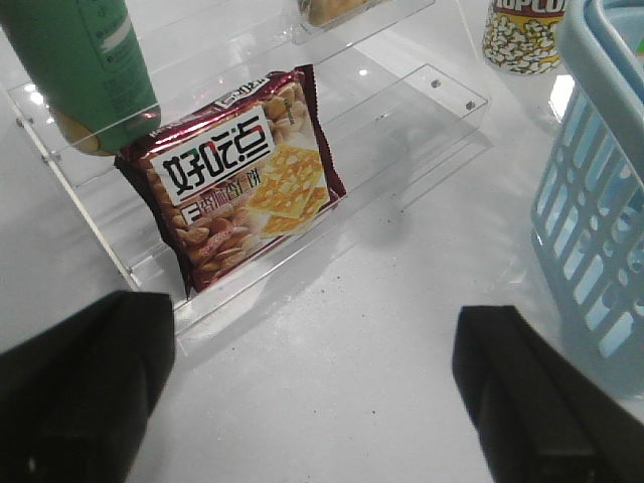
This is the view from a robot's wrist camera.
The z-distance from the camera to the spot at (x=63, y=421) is 7.1 centimeters.
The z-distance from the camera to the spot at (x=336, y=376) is 34.0 centimeters.
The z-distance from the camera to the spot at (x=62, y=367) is 8.0 centimeters.
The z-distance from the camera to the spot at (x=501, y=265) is 39.3 centimeters.
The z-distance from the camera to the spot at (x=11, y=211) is 43.0 centimeters.
